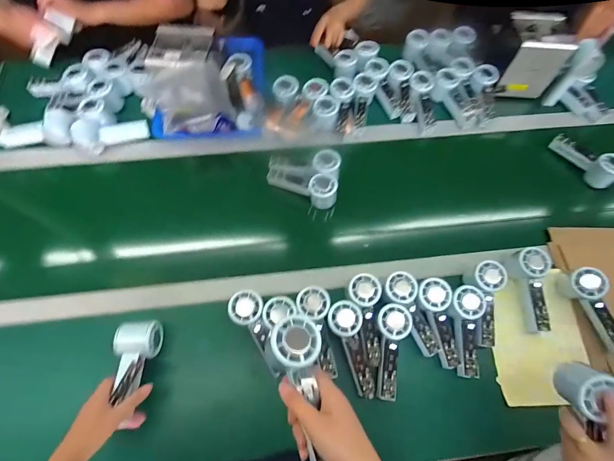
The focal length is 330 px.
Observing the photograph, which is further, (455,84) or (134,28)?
(134,28)

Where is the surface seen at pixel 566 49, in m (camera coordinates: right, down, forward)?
(0.565, -0.395, 0.718)

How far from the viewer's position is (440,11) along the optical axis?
1.396m

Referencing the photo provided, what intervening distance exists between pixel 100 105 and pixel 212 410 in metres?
0.677

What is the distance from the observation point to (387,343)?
1.823 feet

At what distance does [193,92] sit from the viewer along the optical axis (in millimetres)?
676

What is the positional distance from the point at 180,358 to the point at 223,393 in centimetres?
10.9

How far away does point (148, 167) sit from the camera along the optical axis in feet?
3.345

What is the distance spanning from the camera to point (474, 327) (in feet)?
1.825

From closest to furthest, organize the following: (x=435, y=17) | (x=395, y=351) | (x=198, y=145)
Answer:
(x=395, y=351) → (x=198, y=145) → (x=435, y=17)

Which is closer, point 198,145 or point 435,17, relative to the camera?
point 198,145

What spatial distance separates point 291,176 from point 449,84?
1.463ft

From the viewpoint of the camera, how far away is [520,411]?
0.541 metres

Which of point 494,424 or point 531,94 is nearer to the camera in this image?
point 494,424

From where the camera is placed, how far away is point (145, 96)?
791 millimetres

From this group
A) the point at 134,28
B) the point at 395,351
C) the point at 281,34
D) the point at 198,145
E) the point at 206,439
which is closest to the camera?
the point at 395,351

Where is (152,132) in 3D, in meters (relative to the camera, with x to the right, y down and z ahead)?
(-0.348, -0.222, 0.744)

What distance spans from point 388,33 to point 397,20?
61mm

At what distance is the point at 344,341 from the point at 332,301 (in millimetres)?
69

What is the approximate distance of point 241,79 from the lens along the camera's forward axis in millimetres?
782

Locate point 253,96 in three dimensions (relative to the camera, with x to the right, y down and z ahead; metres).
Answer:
(-0.124, -0.311, 0.767)

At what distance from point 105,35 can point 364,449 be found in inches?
42.43

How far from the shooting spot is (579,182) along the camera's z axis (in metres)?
0.762
